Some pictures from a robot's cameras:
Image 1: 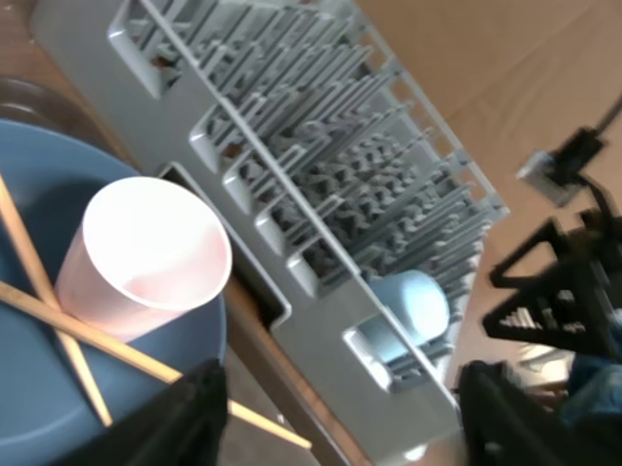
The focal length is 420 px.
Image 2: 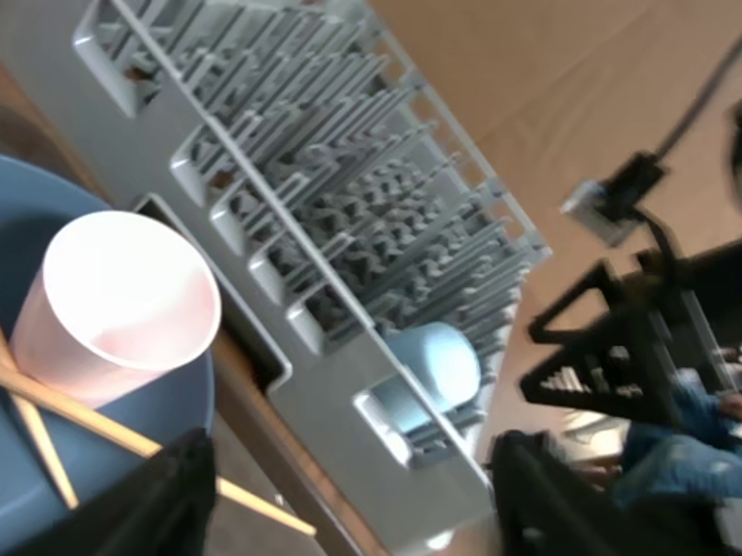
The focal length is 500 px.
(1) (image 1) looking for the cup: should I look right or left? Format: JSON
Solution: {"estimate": "left"}
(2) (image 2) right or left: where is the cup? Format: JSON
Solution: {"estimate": "left"}
